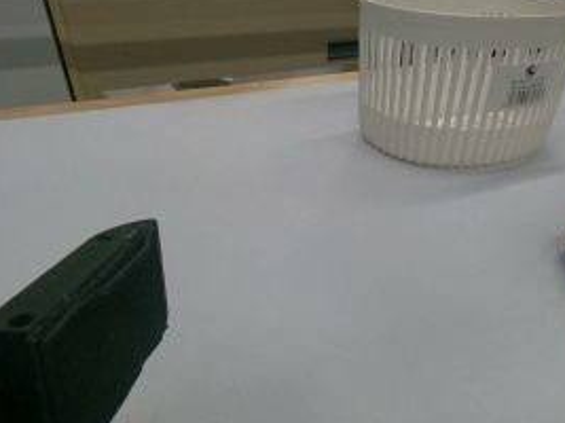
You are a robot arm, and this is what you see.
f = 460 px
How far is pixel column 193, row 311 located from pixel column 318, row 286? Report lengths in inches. 2.2
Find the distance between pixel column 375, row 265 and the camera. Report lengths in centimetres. 22.2
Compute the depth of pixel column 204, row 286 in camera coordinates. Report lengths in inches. 8.4
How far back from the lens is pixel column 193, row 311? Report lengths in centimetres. 19.9
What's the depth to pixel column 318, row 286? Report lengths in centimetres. 21.1
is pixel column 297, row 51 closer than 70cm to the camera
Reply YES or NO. NO
